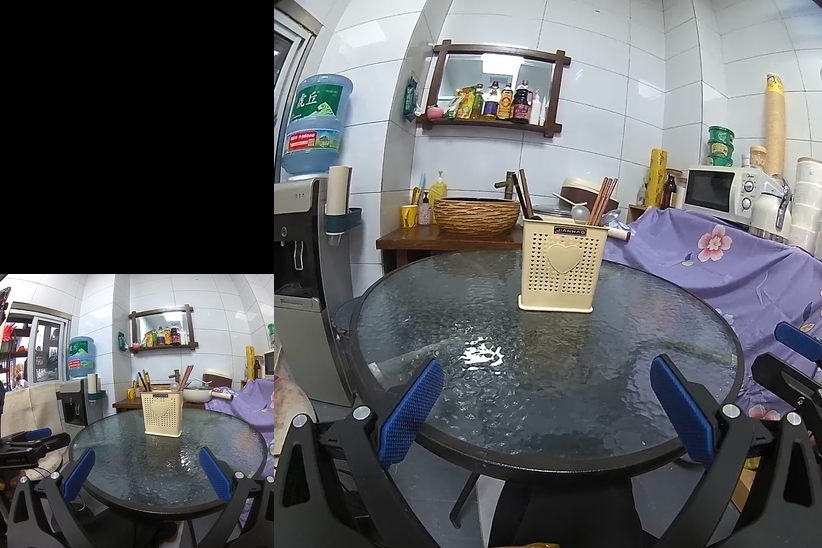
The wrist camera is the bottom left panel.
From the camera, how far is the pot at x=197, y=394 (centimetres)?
89.4 cm.
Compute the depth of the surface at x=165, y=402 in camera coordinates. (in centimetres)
41.5 cm.
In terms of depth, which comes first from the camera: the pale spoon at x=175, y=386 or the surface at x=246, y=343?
The pale spoon at x=175, y=386.
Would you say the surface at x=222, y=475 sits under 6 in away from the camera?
Yes.
